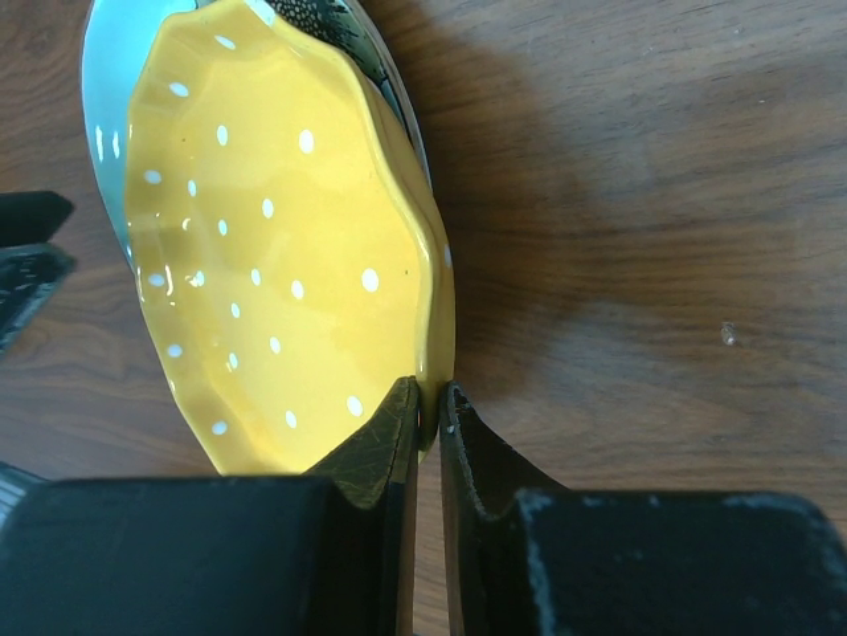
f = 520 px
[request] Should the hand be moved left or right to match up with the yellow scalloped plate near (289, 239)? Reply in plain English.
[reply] With the gripper as reference, the yellow scalloped plate near (289, 239) sits to the left.
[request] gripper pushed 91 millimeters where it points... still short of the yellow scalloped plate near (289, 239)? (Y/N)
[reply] N
